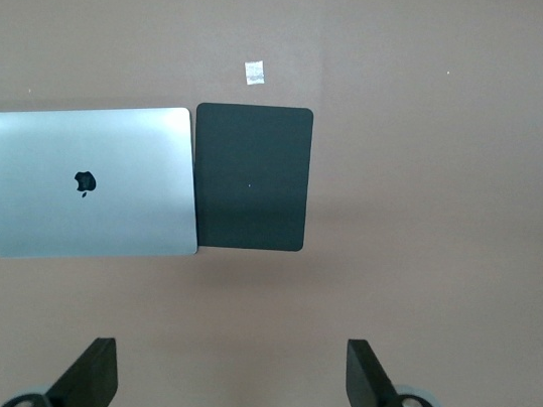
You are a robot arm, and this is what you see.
pixel (182,16) camera distance (centimetres) = 51
distance from camera to pixel (256,271) (centimetres) = 59
pixel (256,271) / pixel (212,100) distance (centimetres) = 26
depth order pixel (502,360) vs pixel (212,100) - farther = pixel (502,360)
range to pixel (432,156) (centimetres) = 56
